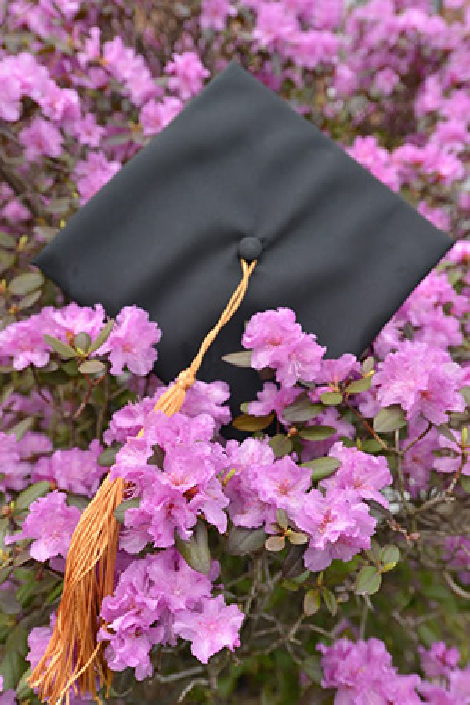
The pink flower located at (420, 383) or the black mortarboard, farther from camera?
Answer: the black mortarboard
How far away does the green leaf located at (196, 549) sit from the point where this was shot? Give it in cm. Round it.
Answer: about 54 cm
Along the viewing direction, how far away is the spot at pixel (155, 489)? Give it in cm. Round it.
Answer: about 53 cm
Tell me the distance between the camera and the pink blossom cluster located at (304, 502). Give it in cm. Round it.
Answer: about 57 cm
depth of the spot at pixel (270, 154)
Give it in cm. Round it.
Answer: about 74 cm
